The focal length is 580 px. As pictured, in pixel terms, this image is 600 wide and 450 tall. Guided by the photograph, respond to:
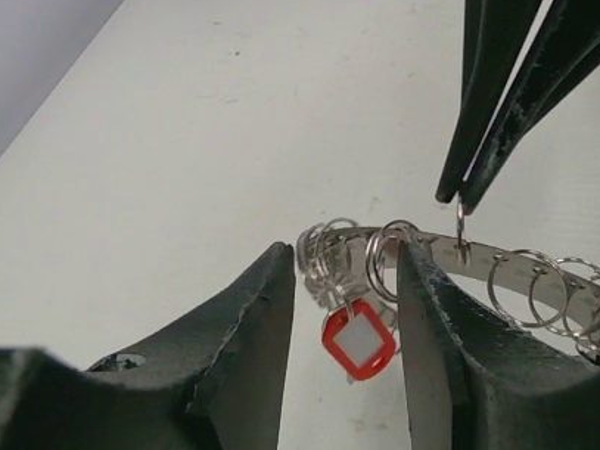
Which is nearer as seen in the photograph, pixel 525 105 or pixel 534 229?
pixel 525 105

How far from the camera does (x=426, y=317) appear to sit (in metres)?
0.095

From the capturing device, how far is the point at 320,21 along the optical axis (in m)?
0.565

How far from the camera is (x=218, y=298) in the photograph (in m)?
0.106

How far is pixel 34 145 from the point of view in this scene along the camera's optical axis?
2.110 ft

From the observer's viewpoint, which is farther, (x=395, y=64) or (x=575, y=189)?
(x=395, y=64)

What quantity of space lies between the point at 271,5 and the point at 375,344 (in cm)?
51.2

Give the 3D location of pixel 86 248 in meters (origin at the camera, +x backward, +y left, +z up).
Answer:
(-0.505, 0.180, -0.019)

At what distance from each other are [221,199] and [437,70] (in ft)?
0.668

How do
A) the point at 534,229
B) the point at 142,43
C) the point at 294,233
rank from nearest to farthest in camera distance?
the point at 534,229, the point at 294,233, the point at 142,43

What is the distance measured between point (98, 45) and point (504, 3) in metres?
0.698

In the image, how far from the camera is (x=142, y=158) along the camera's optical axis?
1.803 ft

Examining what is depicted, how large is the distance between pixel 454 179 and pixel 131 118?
50.2cm

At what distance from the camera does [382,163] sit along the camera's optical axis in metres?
0.424

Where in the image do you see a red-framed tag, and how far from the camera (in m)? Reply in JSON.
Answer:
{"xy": [360, 341], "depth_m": 0.199}

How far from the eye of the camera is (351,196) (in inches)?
16.44

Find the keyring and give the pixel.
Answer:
[568, 289]

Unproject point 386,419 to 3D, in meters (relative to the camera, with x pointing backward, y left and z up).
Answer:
(-0.317, -0.047, -0.105)

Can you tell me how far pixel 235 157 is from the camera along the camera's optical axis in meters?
0.495
